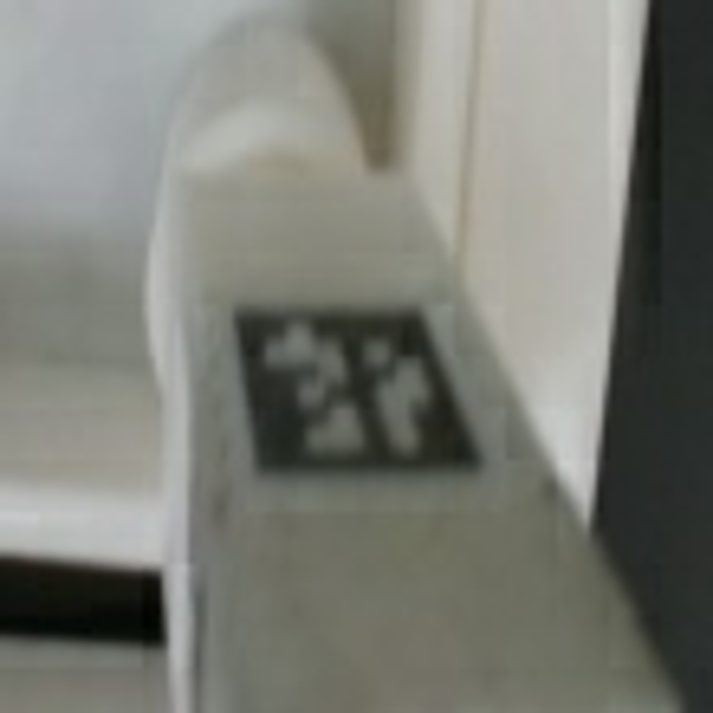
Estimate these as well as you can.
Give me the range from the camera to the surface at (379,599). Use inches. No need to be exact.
Looks like 3 inches.
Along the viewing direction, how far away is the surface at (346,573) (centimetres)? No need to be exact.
It's about 7 centimetres away.
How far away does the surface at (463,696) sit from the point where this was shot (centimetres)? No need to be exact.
About 7 centimetres from the camera.
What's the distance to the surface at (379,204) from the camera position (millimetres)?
118 millimetres or so.
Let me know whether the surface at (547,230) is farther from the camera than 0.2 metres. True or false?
False
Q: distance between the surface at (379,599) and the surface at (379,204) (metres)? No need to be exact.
About 0.05 metres.
